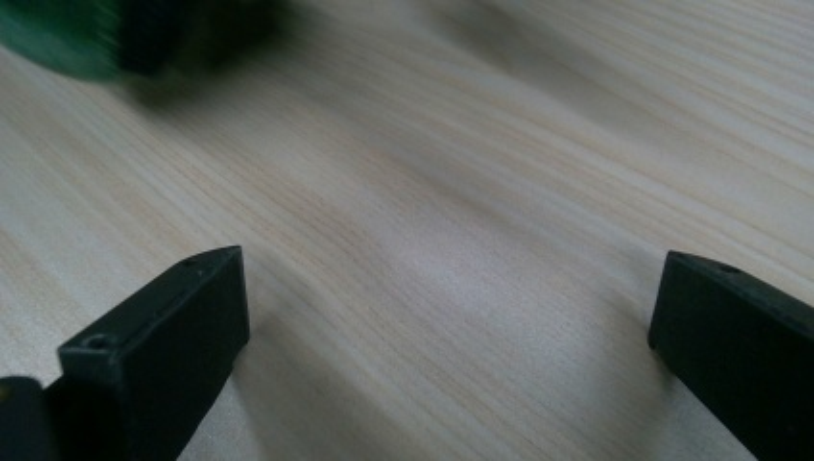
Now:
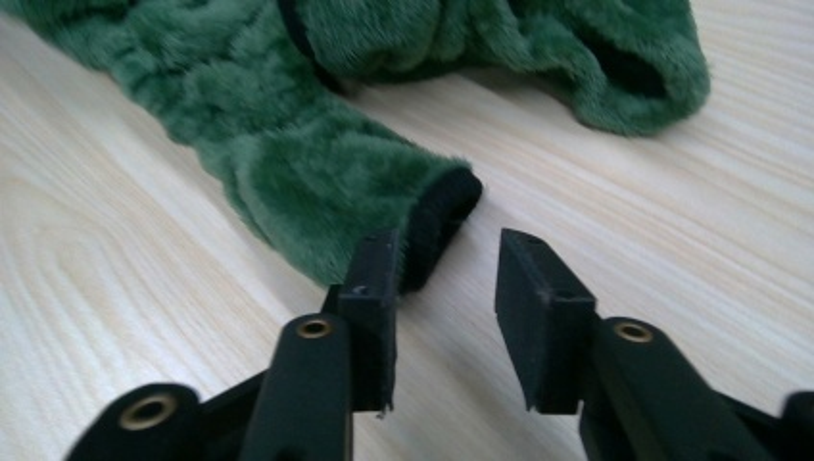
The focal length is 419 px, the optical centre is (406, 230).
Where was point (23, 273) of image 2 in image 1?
out of view
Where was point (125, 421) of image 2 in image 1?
on the gripper
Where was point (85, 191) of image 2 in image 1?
out of view
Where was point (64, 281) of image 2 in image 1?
out of view
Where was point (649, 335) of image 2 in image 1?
on the gripper
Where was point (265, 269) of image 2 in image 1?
hidden
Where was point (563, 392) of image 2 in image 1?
on the gripper
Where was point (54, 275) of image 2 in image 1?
out of view
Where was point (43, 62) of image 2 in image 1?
out of view
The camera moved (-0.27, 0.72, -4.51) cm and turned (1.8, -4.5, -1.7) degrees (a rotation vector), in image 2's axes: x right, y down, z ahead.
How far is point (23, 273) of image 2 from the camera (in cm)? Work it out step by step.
Same point in image 1: out of view, so can't triangulate
Estimated depth ≈ 15.3 cm
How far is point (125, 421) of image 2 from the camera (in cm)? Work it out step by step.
Same point in image 1: it moves with the camera, so can't triangulate
Estimated depth ≈ 5.3 cm
